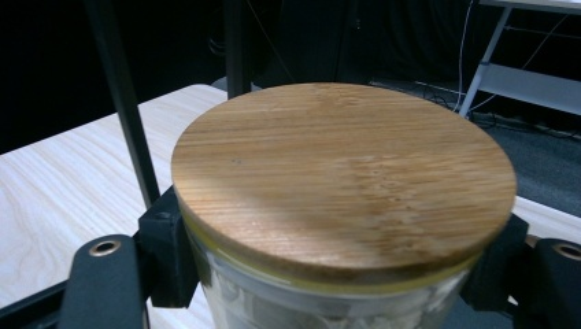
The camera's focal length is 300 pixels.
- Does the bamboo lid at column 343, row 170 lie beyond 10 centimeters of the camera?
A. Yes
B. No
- B.
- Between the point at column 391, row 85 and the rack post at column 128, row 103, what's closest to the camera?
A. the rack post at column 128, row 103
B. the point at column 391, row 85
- A.
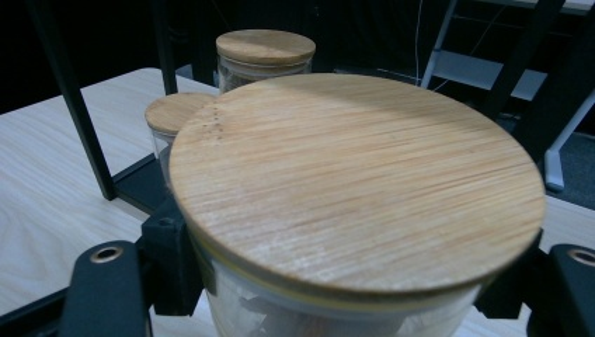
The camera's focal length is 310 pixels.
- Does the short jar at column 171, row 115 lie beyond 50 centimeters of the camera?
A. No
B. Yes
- A.
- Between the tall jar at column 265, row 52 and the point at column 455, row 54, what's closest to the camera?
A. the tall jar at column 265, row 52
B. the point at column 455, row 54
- A.
